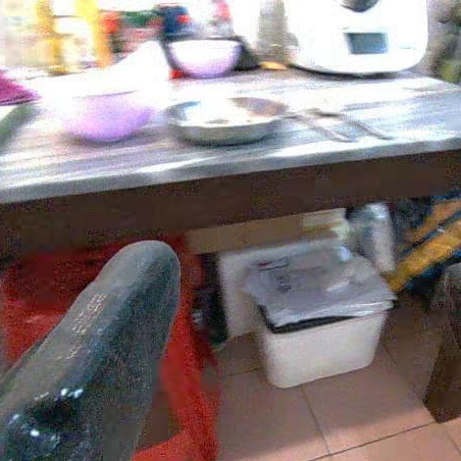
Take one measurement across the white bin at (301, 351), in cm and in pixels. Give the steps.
Real span ≈ 29.3 cm
Endpoints: (261, 354), (375, 347)
Apparent span = √((375 - 261)² + (354 - 347)²) = 114 px
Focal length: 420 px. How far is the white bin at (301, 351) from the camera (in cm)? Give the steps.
Depth = focal length · real span / apparent span = 420 · 29.3 / 114 = 107.9 cm
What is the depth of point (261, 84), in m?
0.809
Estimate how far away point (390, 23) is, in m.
0.850
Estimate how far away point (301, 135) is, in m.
0.517
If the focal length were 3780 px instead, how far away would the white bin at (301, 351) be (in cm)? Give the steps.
Depth = focal length · real span / apparent span = 3780 · 29.3 / 114 = 971.5 cm
